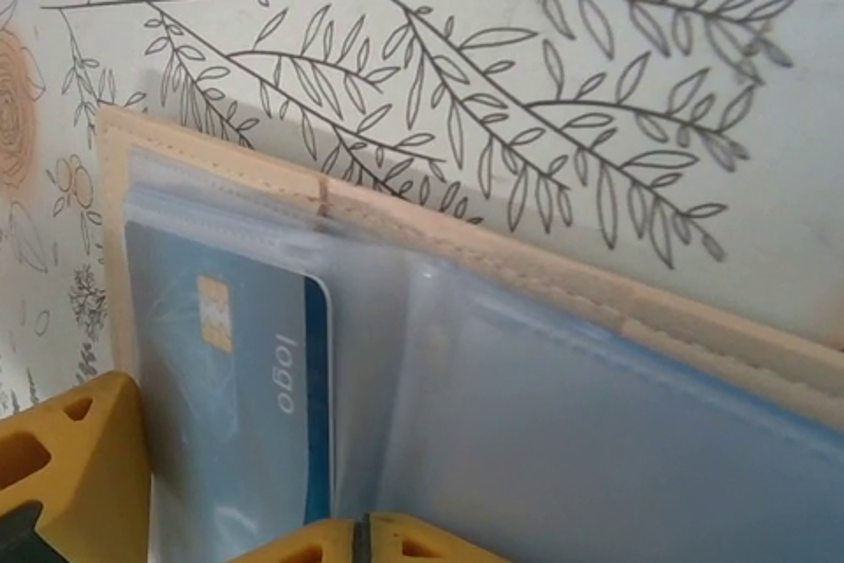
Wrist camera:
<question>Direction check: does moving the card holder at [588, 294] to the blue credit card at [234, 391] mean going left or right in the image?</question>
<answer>left</answer>
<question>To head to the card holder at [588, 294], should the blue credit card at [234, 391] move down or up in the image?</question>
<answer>up</answer>
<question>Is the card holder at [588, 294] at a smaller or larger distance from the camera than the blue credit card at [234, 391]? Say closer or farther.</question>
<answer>closer</answer>
